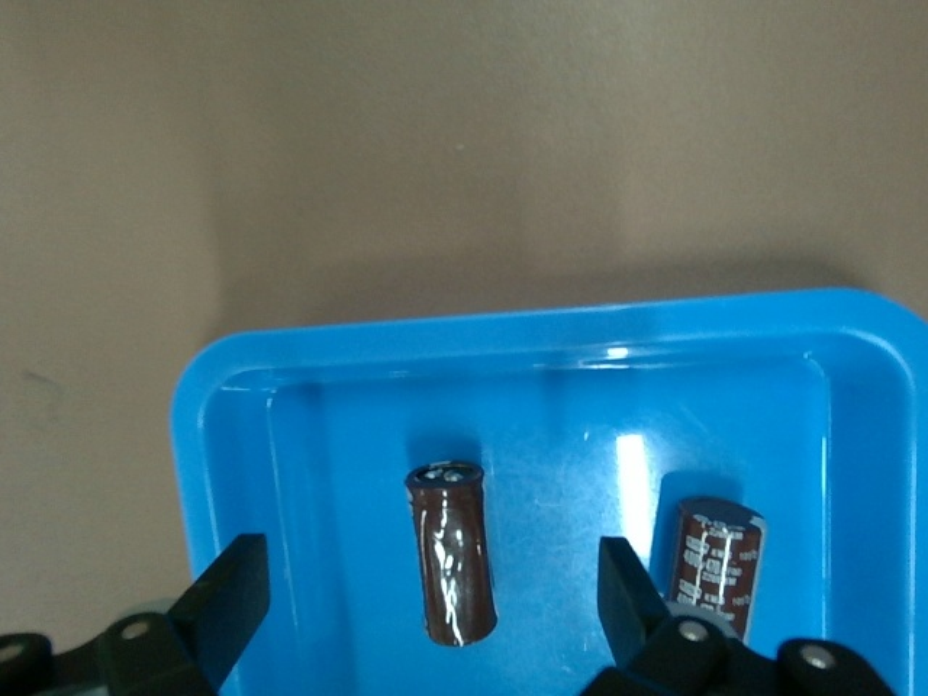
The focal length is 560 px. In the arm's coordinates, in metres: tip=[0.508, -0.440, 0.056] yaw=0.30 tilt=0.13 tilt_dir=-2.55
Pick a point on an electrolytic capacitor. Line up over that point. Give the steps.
Electrolytic capacitor: pixel (453, 551)
Where the gripper would land: (452, 516)
Offset right in the image ≈ 0.000 m
Offset up in the image ≈ -0.014 m
Image right, in the arm's axes = (cos(yaw), sin(yaw)) = (cos(0.30), sin(0.30)) = (0.955, 0.296)
Image up, in the arm's axes = (-sin(yaw), cos(yaw)) = (-0.296, 0.955)
Move = offset right * image right + offset up * image up = 0.000 * (0.955, 0.296) + (-0.014) * (-0.296, 0.955) = (0.004, -0.013) m
Goal = tip + move = (0.508, -0.440) + (0.004, -0.013) = (0.512, -0.453) m
Length of the move = sqrt(0.004^2 + (-0.013)^2) = 0.014 m
Lined up to begin with (within 0.02 m)? 0.014 < 0.02, so yes
